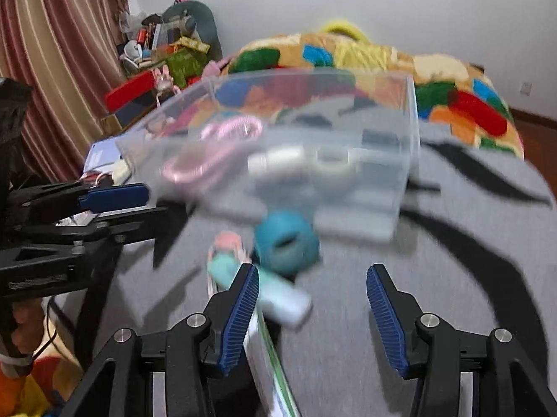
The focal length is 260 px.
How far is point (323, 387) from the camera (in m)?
0.112
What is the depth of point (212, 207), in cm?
21.9
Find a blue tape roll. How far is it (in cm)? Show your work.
Pixel: (286, 243)
Edge pixels: (268, 214), (300, 270)
Apparent size = √((300 - 268)² + (270 - 214)²) = 64 px
Actual size ≈ 4.0 cm
Depth = focal length × actual size / apparent size = 260 × 4.0 / 64 = 16.2 cm
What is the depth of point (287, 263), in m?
0.154
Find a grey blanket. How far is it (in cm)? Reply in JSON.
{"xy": [484, 253], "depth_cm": 15.2}
